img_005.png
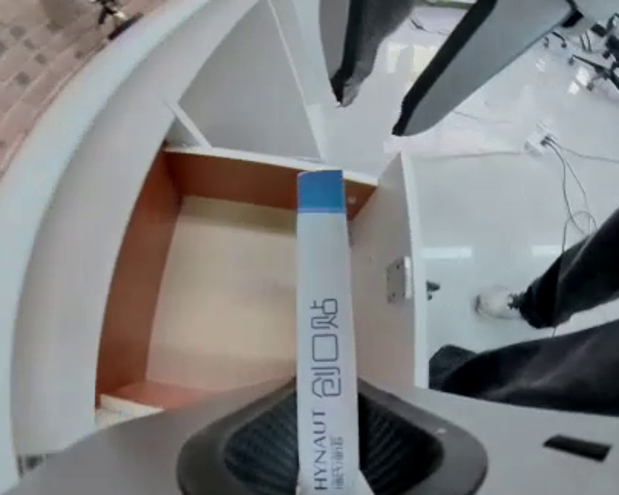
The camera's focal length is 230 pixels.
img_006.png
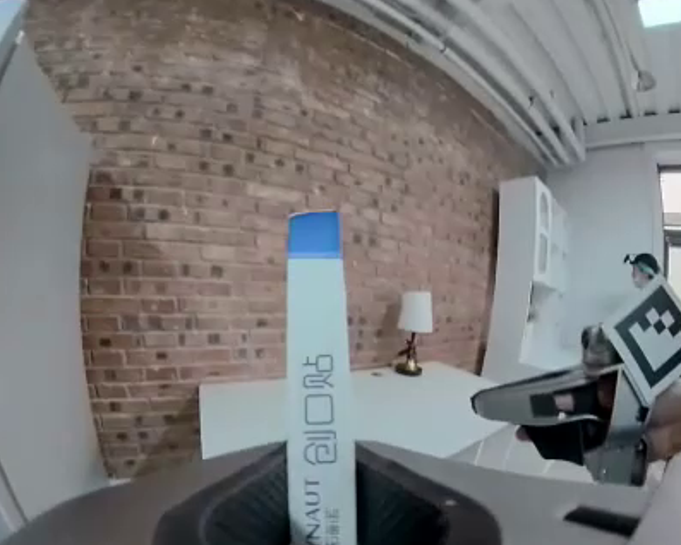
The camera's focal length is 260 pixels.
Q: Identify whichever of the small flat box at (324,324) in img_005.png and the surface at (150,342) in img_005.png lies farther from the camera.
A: The surface at (150,342) in img_005.png
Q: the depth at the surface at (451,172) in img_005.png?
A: 629 millimetres
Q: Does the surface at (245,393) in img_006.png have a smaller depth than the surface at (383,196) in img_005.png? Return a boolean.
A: False
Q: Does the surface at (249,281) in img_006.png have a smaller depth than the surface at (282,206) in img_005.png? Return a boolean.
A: False
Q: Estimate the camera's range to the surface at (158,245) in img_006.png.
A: 737 millimetres
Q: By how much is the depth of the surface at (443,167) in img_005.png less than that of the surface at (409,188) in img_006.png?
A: 665 millimetres
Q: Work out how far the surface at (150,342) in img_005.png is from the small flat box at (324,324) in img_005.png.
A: 292 millimetres
